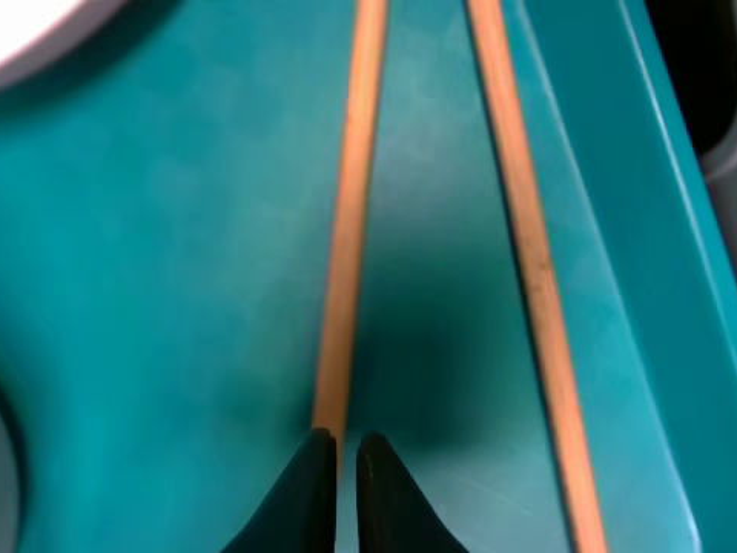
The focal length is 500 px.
**Question:** Need depth of point (228, 260) from the camera. Round it.
**Answer:** roughly 0.12m

**Question:** How far back from the lens is point (429, 263)? Round it.
**Answer:** roughly 0.12m

**Question:** how far away is point (197, 510) from the camera in this shot
Round it.
**Answer:** roughly 0.12m

**Question:** Depth reading at point (555, 349)? Round it.
**Answer:** roughly 0.11m

**Question:** How far is point (191, 363) from me, looking through this camera? Round it.
**Answer:** roughly 0.12m

